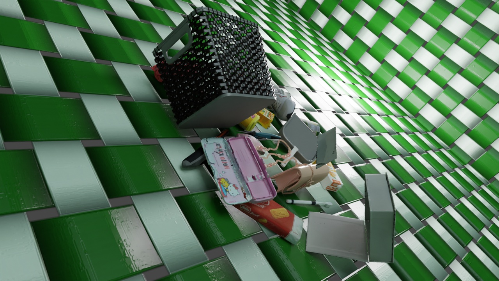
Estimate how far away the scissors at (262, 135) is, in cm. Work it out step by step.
Opposite edges: (238, 132), (281, 138)
True size across the line of sight ≈ 13.8 cm
Size in pixels = √((281 - 238)² + (138 - 132)²) = 43 px
Focal length ≈ 360 px
Depth = focal length · true size / size in pixels = 360 · 13.8 / 43 = 115.5 cm
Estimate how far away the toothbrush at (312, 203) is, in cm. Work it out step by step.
Opposite edges: (286, 201), (332, 204)
True size across the line of sight ≈ 14.0 cm
Size in pixels = √((332 - 286)² + (204 - 201)²) = 46 px
Depth = focal length · true size / size in pixels = 360 · 14.0 / 46 = 109.6 cm
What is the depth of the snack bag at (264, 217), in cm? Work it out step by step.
Opposite edges: (236, 204), (297, 243)
True size across the line of sight ≈ 18.4 cm
Size in pixels = √((297 - 236)² + (243 - 204)²) = 72 px
Depth = focal length · true size / size in pixels = 360 · 18.4 / 72 = 92.0 cm
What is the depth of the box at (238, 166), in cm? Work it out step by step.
Opposite edges: (201, 140), (276, 195)
True size across the line of sight ≈ 23.5 cm
Size in pixels = √((276 - 201)² + (195 - 140)²) = 93 px
Depth = focal length · true size / size in pixels = 360 · 23.5 / 93 = 91.0 cm
